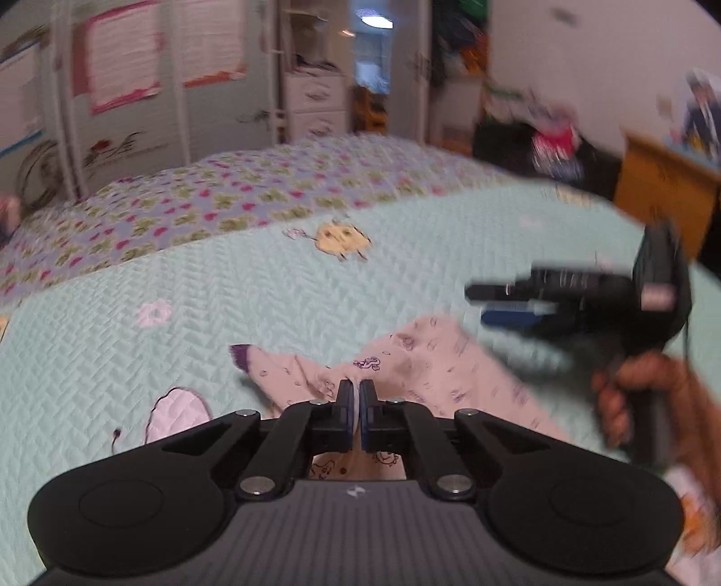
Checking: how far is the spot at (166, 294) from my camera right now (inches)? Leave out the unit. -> 14
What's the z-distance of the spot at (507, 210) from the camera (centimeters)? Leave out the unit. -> 53
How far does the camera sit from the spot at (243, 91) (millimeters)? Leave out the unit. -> 1568
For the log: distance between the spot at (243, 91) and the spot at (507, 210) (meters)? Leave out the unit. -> 1.74
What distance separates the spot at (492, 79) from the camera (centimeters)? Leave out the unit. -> 173
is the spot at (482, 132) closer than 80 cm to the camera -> no
